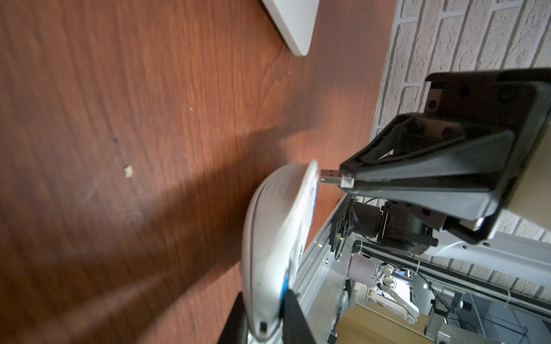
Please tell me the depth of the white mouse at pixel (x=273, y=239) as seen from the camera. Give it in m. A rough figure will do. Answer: The white mouse at pixel (x=273, y=239) sits about 0.09m away.
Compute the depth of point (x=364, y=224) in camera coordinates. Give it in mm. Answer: Its depth is about 418mm.
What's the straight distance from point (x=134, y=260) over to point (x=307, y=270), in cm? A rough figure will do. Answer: The distance is about 25cm.
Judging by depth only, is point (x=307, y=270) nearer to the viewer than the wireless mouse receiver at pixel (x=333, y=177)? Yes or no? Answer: No
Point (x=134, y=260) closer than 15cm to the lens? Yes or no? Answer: Yes
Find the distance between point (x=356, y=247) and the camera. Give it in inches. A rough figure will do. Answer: The camera is 29in from point (x=356, y=247).
